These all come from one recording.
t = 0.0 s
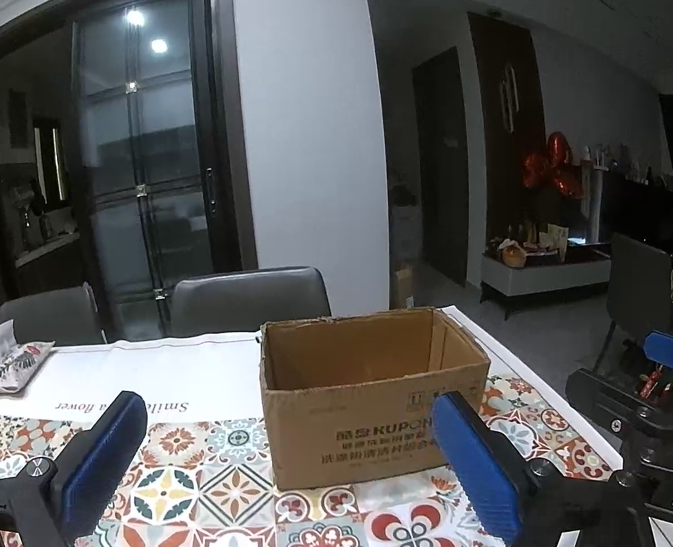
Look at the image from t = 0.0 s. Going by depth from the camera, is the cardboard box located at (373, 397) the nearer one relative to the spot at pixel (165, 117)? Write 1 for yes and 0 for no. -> 1
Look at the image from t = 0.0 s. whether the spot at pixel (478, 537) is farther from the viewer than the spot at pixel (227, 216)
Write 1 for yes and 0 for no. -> 0
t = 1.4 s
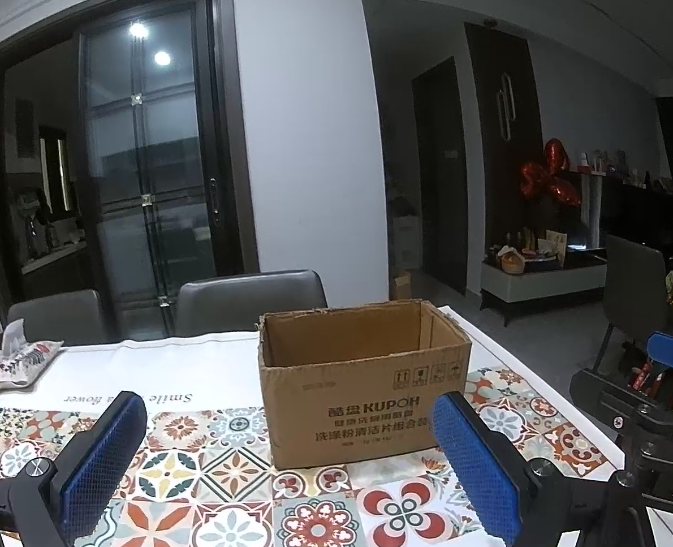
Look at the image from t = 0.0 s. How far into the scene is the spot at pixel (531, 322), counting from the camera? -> ~223 cm.
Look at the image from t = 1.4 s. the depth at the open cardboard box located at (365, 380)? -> ~34 cm.
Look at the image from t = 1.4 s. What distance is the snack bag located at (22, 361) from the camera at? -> ~49 cm.
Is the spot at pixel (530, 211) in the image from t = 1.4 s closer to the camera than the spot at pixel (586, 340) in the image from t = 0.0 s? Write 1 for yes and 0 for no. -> 0
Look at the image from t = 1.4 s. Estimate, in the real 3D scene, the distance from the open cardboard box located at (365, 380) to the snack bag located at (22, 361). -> ~70 cm.
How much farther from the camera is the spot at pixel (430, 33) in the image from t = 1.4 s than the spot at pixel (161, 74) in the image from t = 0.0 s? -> 129 cm.
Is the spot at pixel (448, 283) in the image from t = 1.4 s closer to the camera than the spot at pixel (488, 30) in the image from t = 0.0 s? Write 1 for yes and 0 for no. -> 0
